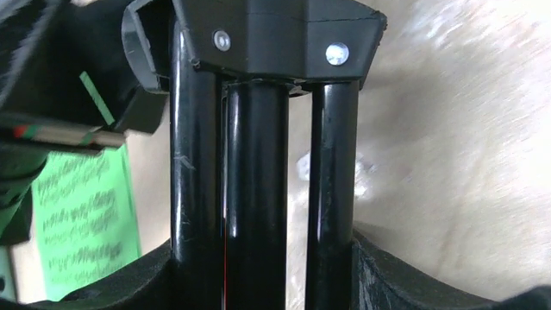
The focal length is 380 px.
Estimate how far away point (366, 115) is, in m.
0.142
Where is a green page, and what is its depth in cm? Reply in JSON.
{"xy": [85, 224], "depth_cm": 31.5}
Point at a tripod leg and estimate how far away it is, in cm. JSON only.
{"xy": [336, 96], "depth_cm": 10.2}
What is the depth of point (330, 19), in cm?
9.6
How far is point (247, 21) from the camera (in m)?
0.092
